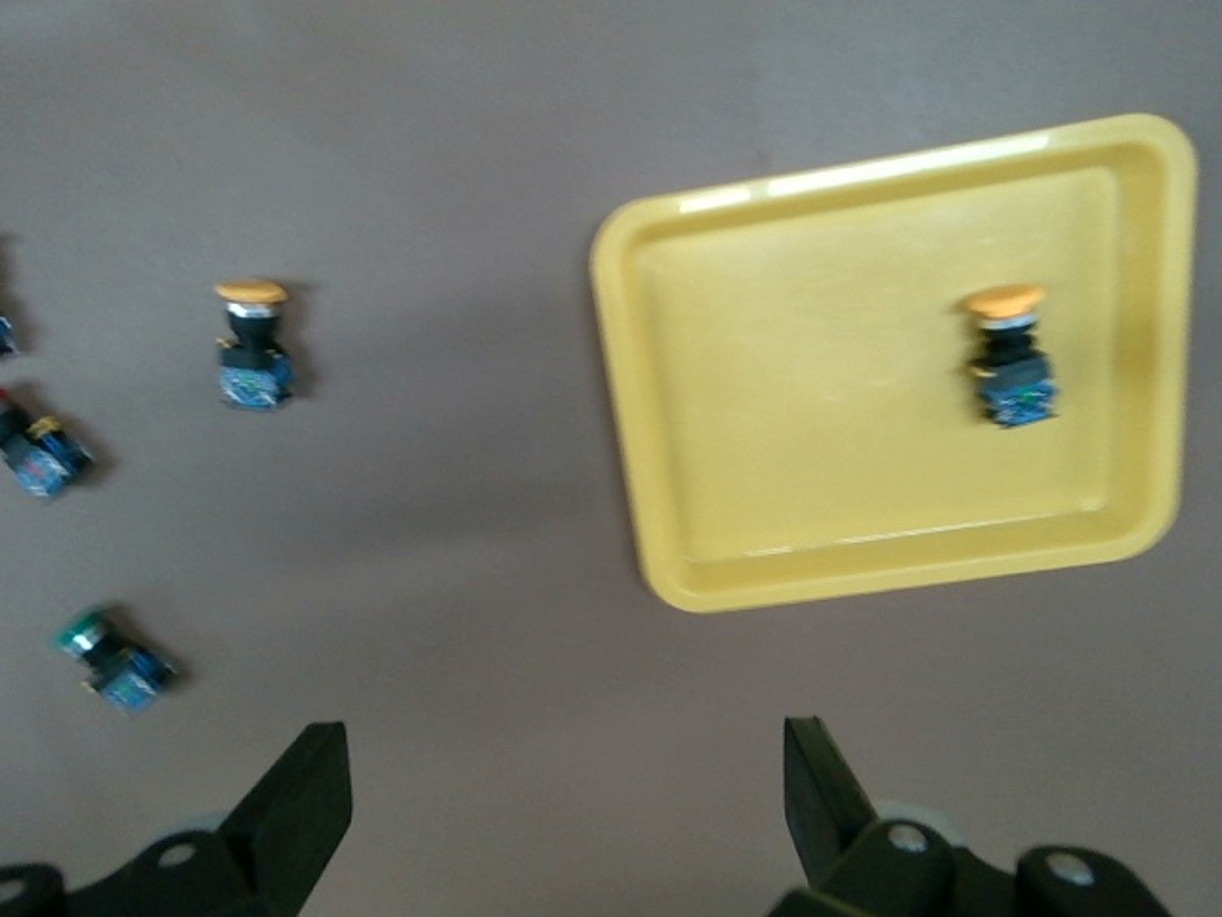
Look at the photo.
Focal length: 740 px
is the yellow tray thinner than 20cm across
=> No.
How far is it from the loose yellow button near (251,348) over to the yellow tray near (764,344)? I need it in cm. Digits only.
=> 32
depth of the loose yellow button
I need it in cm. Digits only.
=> 46
